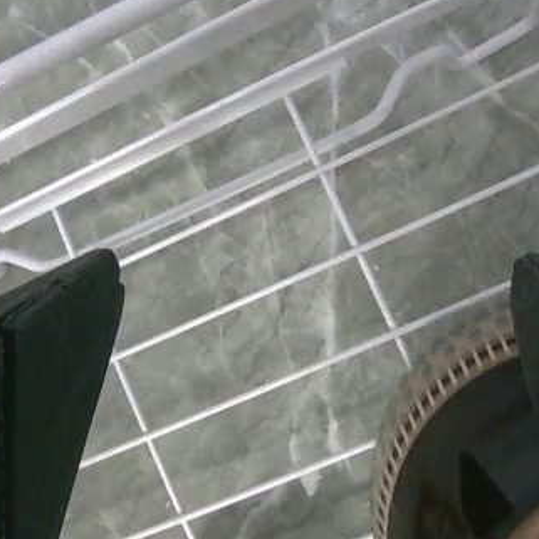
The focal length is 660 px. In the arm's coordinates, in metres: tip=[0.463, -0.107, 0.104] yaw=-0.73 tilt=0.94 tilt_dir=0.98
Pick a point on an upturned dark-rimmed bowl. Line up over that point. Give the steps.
Upturned dark-rimmed bowl: at (462, 477)
Spot straight below the gripper: (378, 244)
Error right in the image ≈ 0.030 m
Error up in the image ≈ -0.051 m
Image right, in the arm's axes = (cos(yaw), sin(yaw)) = (cos(-0.73), sin(-0.73)) = (0.745, -0.667)
Image up, in the arm's axes = (-sin(yaw), cos(yaw)) = (0.667, 0.745)
Move = error right × image right + error up × image up = 0.030 × (0.745, -0.667) + (-0.051) × (0.667, 0.745) = (-0.012, -0.058) m
New position = tip + move = (0.463, -0.107) + (-0.012, -0.058) = (0.451, -0.165) m
Length of the move = √((-0.012)² + (-0.058)²) = 0.059 m
Already lined up (within 0.02 m)? 0.059 ≥ 0.02, so no
